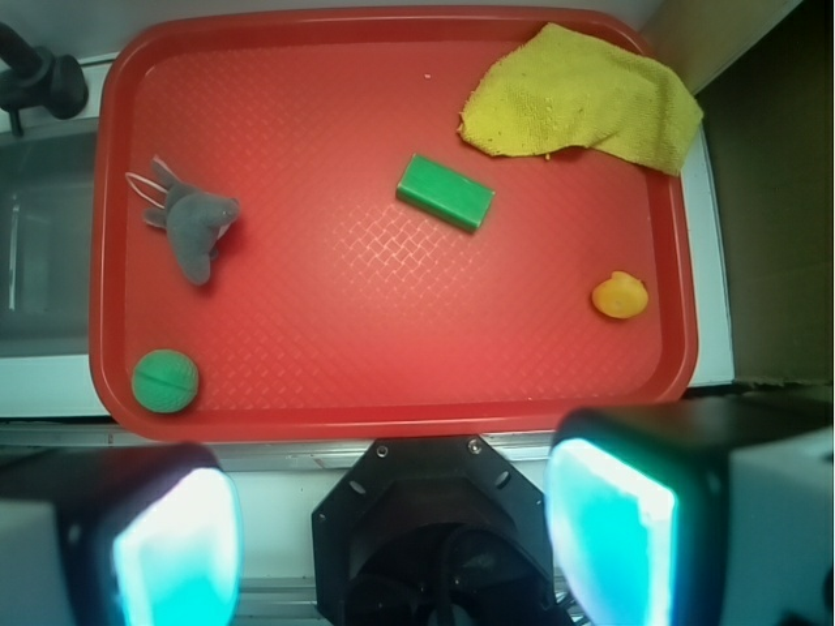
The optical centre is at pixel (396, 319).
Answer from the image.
The camera defines the axes x right, y up, z backward. What's the position of the plush mouse relative to it in centimeters?
(-12.4, 5.9, -26.4)
Can you work out the 3D position of the duck relative to the camera? Please use x right, y up, z backward and give the numbers in centimeters.
(14.9, 1.6, -28.3)
Identify the ball and give its position relative to the camera as x, y, z in centimeters, using the axes x right, y up, z backward.
(-14.8, -3.9, -27.2)
